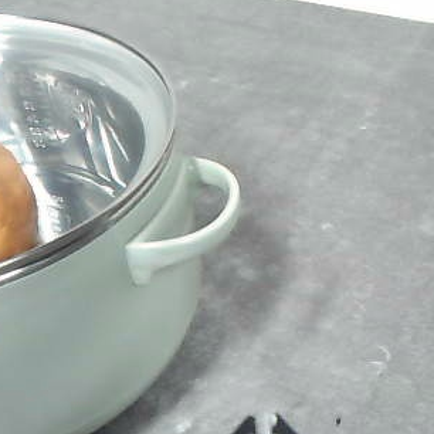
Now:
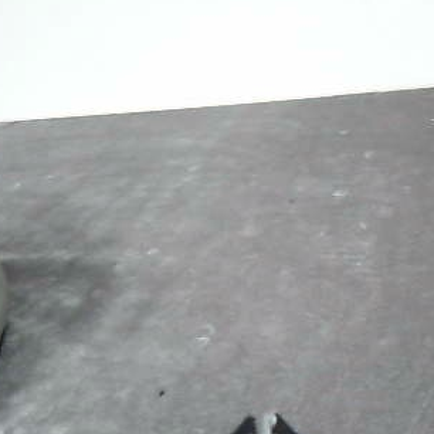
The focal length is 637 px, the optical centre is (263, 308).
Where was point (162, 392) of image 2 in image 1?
[338, 420]
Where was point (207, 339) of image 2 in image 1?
[383, 366]
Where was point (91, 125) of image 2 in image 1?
[257, 10]
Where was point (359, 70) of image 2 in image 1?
out of view
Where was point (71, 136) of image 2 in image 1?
[236, 23]
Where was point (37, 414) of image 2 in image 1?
[222, 411]
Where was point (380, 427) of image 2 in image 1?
out of view
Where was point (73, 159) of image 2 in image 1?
[239, 60]
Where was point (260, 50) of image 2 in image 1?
out of view
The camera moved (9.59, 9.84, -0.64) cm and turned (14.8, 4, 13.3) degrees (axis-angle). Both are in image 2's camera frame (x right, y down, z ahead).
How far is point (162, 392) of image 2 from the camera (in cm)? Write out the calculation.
Same point in image 1: (338, 420)
Lens distortion: small
Corrected for the turn = (338, 420) rotated by (-14.8, -4, -13.3) degrees = (343, 581)
Shift in y = 581 - 392 = 189 px
Pixels from centre = 581 - 308 = 273 px
Depth = (focal length * move down - pixels from centre * move ahead) / shift = (637 * 9.84 - 273 * (-0.64)) / 189 = (6268.08 - (-174.72)) / 189 = 6442.8 / 189 = 34.1 cm
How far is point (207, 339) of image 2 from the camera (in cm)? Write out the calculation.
Same point in image 1: (383, 366)
Lens distortion: small
Corrected for the turn = (383, 366) rotated by (-14.8, -4, -13.3) degrees = (373, 511)
Shift in y = 511 - 339 = 172 px
Pixels from centre = 511 - 308 = 203 px
Depth = (focal length * move down - pixels from centre * move ahead) / shift = (637 * 9.84 - 203 * (-0.64)) / 172 = (6268.08 - (-129.92)) / 172 = 6398 / 172 = 37.2 cm
